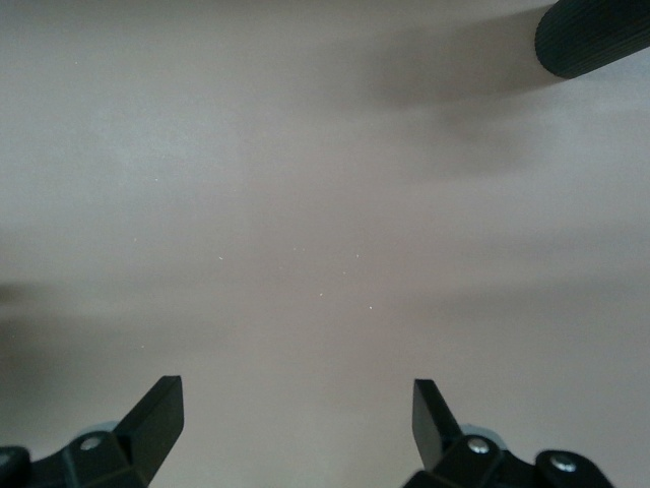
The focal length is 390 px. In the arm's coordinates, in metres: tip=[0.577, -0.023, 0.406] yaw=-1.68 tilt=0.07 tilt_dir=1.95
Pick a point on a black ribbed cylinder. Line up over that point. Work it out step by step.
Black ribbed cylinder: pixel (594, 35)
Going straight down, the gripper lands at: (335, 244)
Offset right in the picture ≈ 0.262 m
Offset up in the picture ≈ 0.228 m
Picture right, in the arm's axes = (cos(yaw), sin(yaw)) = (cos(-1.68), sin(-1.68)) = (-0.109, -0.994)
Picture up, in the arm's axes = (-sin(yaw), cos(yaw)) = (0.994, -0.109)
Move = offset right × picture right + offset up × picture up = 0.262 × (-0.109, -0.994) + 0.228 × (0.994, -0.109) = (0.198, -0.285) m
Goal = tip + move = (0.577, -0.023) + (0.198, -0.285) = (0.775, -0.308) m
Distance to move = √(0.198² + (-0.285)²) = 0.347 m
Lined up before moving (within 0.02 m)? 0.347 ≥ 0.02, so no
